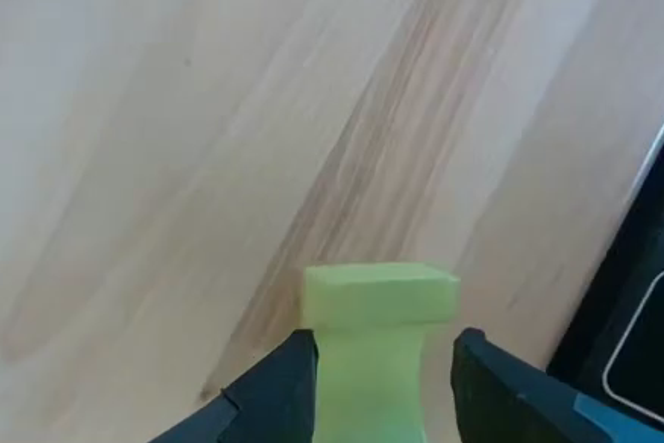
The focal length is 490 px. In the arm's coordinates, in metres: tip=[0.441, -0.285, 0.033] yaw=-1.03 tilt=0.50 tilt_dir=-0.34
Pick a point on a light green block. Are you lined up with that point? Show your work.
Light green block: pixel (373, 387)
Going straight down, the gripper lands at: (369, 355)
Error right in the picture ≈ 0.002 m
Error up in the picture ≈ -0.008 m
Picture right, in the arm's axes = (cos(yaw), sin(yaw)) = (cos(-1.03), sin(-1.03)) = (0.515, -0.857)
Picture up, in the arm's axes = (-sin(yaw), cos(yaw)) = (0.857, 0.515)
Move = error right * picture right + error up * picture up = 0.002 * (0.515, -0.857) + (-0.008) * (0.857, 0.515) = (-0.006, -0.006) m
New position = tip + move = (0.441, -0.285) + (-0.006, -0.006) = (0.435, -0.291) m
Distance to move = sqrt((-0.006)^2 + (-0.006)^2) = 0.008 m
Lined up (within 0.02 m)? 0.008 < 0.02, so yes
